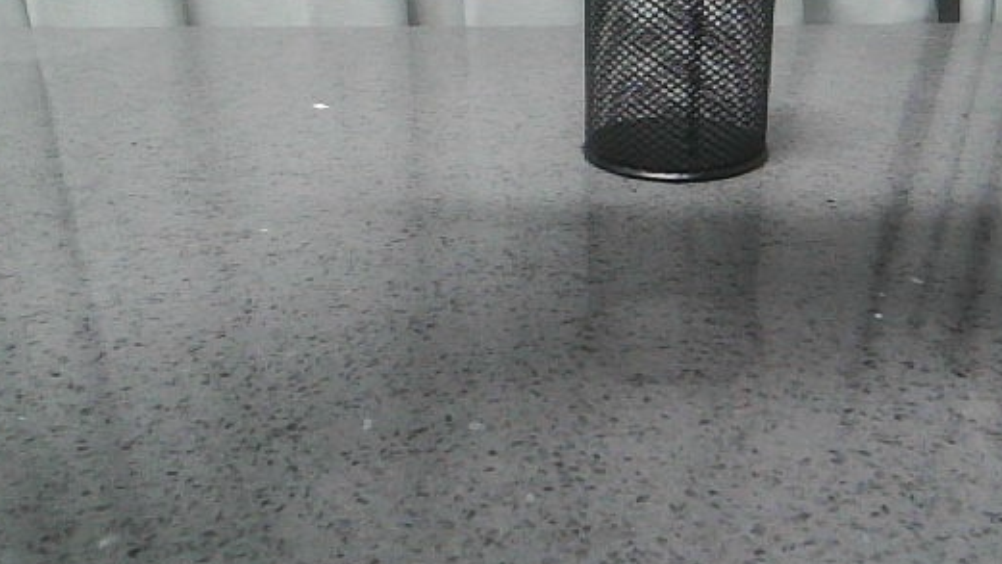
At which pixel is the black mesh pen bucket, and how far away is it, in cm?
(689, 104), 37.1 cm
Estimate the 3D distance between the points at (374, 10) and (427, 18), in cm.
5.7
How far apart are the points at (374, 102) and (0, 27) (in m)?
0.265
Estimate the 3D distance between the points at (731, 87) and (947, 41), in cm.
51.3
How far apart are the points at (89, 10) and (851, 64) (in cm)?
55.3
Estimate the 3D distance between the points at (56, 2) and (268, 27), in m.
0.140
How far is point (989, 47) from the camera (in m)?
0.689
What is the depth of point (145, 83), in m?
0.688
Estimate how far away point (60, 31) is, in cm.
66.8
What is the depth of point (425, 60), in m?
0.728
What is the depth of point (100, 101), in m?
0.687
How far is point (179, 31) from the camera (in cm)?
67.8
